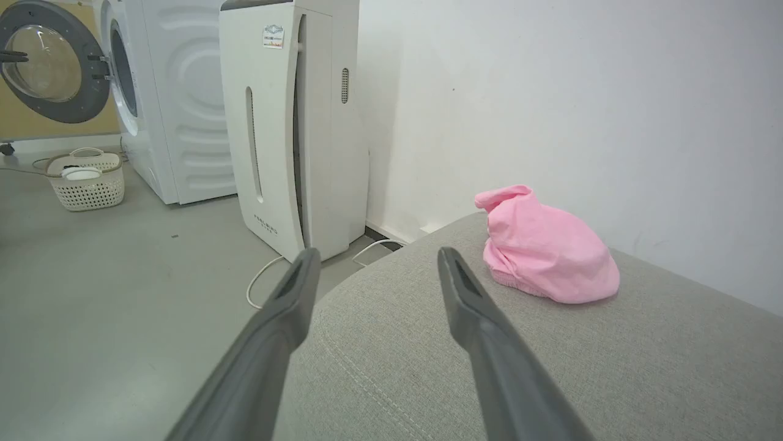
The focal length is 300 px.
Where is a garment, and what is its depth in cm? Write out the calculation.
Location: (544, 250)
Endpoints: (487, 218), (612, 296)
Apparent size = sqrt((612 - 487)^2 + (296 - 218)^2) = 147 px
Actual size ≈ 17.1 cm
Distance from the camera = focal length * actual size / apparent size = 300 * 17.1 / 147 = 34.9 cm
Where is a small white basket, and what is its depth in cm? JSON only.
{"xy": [89, 176], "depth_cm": 116.6}
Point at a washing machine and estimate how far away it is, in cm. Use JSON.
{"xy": [165, 97], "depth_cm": 112.7}
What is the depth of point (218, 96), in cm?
124.4
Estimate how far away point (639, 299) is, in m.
0.370
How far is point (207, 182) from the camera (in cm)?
136.1
